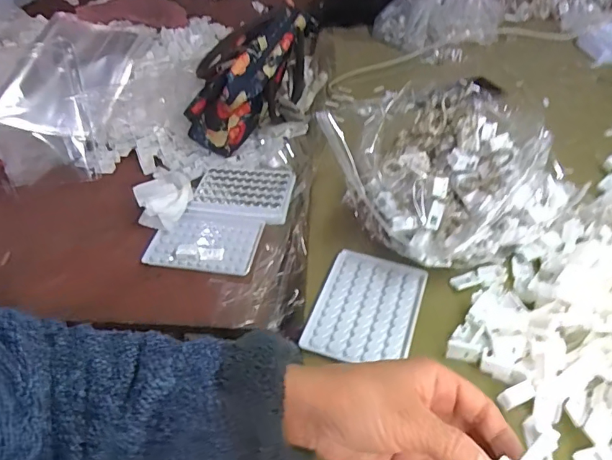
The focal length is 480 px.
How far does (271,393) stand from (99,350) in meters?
0.135

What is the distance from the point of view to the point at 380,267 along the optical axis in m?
0.502

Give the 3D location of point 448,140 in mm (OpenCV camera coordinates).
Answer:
(148, -92, 500)

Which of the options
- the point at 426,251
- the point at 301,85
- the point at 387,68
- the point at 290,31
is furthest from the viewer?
the point at 387,68

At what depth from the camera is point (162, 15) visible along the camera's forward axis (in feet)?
3.432

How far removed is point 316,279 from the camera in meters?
0.495

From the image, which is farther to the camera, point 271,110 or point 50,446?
point 271,110

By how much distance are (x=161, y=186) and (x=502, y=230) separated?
0.394m

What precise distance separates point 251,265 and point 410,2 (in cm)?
65.0

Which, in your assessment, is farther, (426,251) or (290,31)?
(290,31)

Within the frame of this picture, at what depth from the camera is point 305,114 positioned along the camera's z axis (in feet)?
2.451

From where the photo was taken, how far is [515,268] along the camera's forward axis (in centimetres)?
49.8

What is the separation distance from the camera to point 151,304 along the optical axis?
55.2cm

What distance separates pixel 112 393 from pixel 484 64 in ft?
2.669

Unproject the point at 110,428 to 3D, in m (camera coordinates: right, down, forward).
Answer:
(-0.126, 0.128, 0.310)

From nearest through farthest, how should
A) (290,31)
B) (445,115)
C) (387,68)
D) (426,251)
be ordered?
1. (426,251)
2. (445,115)
3. (290,31)
4. (387,68)

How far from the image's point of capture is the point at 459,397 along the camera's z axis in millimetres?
307

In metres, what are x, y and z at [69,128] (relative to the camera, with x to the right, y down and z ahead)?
(-0.345, -0.147, 0.703)

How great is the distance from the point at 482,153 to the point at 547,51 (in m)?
0.572

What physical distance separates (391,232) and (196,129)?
0.335 m

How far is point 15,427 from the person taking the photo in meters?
0.285

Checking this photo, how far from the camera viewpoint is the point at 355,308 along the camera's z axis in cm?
46.3

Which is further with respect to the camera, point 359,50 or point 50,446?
point 359,50
